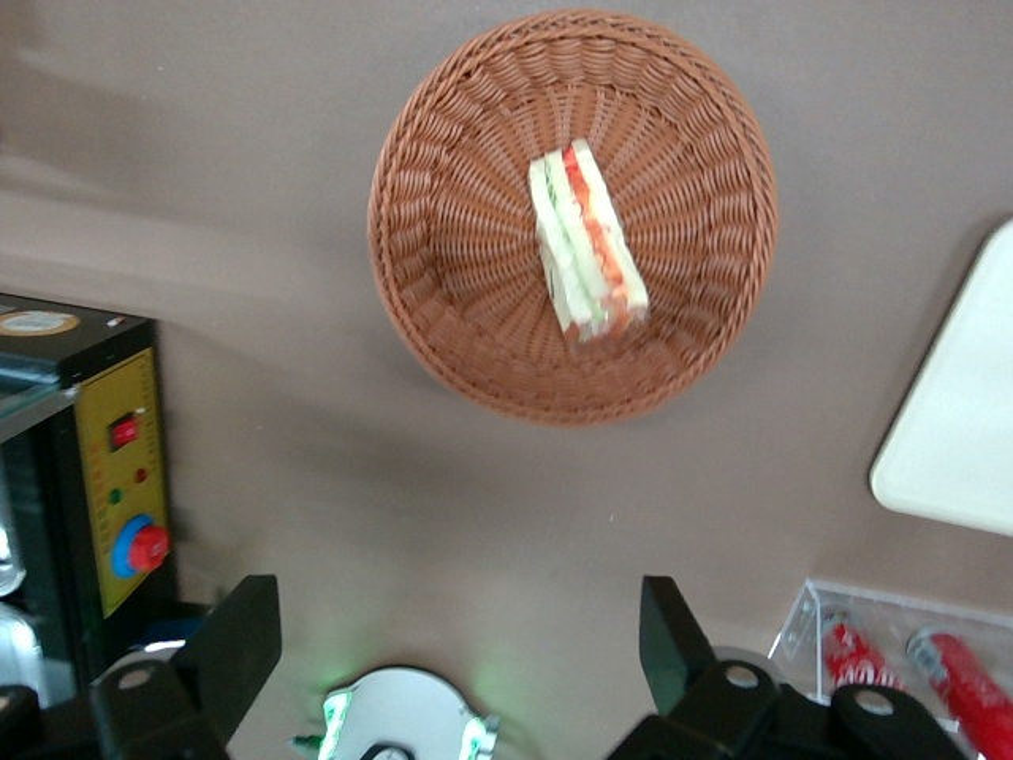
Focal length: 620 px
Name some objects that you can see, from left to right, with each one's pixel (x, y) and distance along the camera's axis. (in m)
1. black yellow machine: [87, 570]; 0.506 m
2. wrapped sandwich: [597, 290]; 0.384 m
3. brown wicker basket: [684, 159]; 0.455 m
4. red soda can: [849, 656]; 0.543 m
5. clear plastic bin: [888, 621]; 0.609 m
6. white board: [947, 455]; 0.535 m
7. red soda can: [983, 711]; 0.532 m

